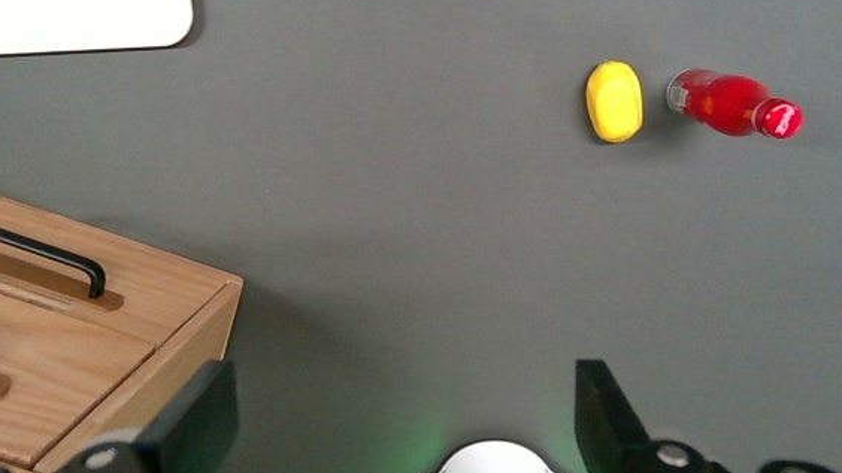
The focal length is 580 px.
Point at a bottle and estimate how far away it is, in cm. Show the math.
Location: (735, 105)
Endpoints: (722, 131), (747, 78)
Apparent size = √((747 - 722)² + (131 - 78)²) = 59 px
Real size ≈ 4.7 cm
Depth = focal length · real size / apparent size = 580 · 4.7 / 59 = 46.2 cm
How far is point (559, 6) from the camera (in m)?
0.576
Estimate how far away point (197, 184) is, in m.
0.632
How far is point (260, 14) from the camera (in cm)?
58.6
